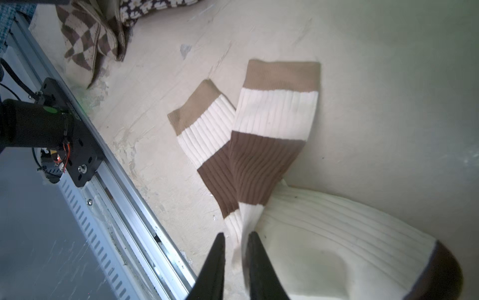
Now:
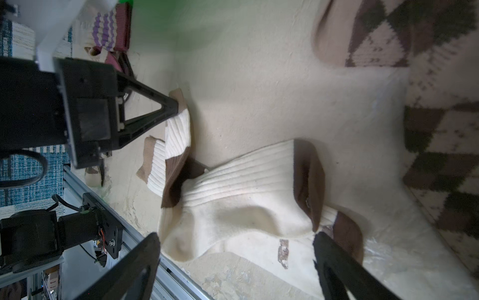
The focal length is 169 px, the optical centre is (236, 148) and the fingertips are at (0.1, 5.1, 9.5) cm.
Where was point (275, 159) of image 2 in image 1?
[396, 238]
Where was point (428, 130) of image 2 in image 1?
out of view
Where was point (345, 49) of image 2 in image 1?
out of view
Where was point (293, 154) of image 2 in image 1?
[429, 254]
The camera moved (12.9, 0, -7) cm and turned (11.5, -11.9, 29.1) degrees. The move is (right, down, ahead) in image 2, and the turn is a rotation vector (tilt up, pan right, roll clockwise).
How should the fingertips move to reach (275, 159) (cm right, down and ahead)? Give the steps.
Same point in image 1: (396, 238)
Lens distortion: small
Corrected for the turn = (396, 238) rotated by (-11.5, 11.9, -29.1) degrees = (553, 177)
Parallax in x = 553 − 275 = 278 px
Pixels from centre = 553 − 236 = 317 px
Depth = (focal length × move right − pixels from centre × move ahead) / parallax = (169 × 12.9 − 317 × (-7)) / 278 = (2180.1 − (-2219)) / 278 = 4399.1 / 278 = 15.8 cm
Right of the camera = (x − centre x) × depth / focal length = (275 − 236) × 15.8 / 169 = 3.6 cm
Down from the camera = (y − centre y) × depth / focal length = (159 − 148) × 15.8 / 169 = 1.0 cm
Offset = (right, down, depth) − fingertips = (3.6, 1.0, 15.8) − (0.1, 5.1, 9.5) = (3.5, -4.1, 6.3) cm
Would closing now pinch that exact spot? no
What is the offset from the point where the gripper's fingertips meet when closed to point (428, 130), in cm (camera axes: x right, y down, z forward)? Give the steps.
Same point in image 1: out of view, so can't triangulate
Depth ≈ 9.4 cm
Right of the camera ≈ 10.8 cm
Down from the camera ≈ -0.9 cm
Offset = (right, down, depth) − fingertips = (10.8, -0.9, 9.4) − (0.1, 5.1, 9.5) = (10.7, -6.0, -0.1) cm
Would closing now pinch that exact spot? no
